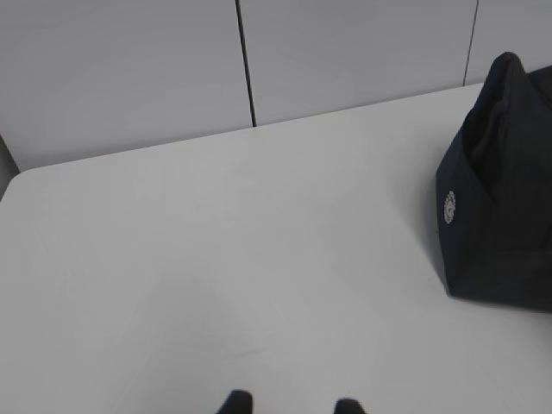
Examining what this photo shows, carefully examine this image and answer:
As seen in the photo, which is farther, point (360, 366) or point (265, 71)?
point (265, 71)

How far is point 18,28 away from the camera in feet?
1.898

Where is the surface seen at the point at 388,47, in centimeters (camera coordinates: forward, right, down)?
(71.7, 18.9, -24.4)

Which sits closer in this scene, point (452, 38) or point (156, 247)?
point (156, 247)

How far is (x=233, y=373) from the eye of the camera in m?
0.386

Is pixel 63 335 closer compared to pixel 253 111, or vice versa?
pixel 63 335

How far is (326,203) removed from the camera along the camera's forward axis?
0.543 metres

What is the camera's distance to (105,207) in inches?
23.02

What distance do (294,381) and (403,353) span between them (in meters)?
0.101

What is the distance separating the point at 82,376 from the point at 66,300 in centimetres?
10.0

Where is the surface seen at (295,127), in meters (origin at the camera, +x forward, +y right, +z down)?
(0.696, 0.032, -0.108)

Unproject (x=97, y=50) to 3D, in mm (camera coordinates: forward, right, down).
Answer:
(620, -259, -207)

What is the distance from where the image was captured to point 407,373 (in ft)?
1.221

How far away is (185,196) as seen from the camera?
586 mm

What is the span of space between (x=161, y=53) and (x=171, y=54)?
0.014 metres

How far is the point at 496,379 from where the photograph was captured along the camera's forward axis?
1.187 ft

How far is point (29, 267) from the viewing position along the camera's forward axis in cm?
51.0

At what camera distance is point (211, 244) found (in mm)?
512

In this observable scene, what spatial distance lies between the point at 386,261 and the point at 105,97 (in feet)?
1.602

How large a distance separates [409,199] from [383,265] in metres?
0.111

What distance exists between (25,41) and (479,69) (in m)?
0.743
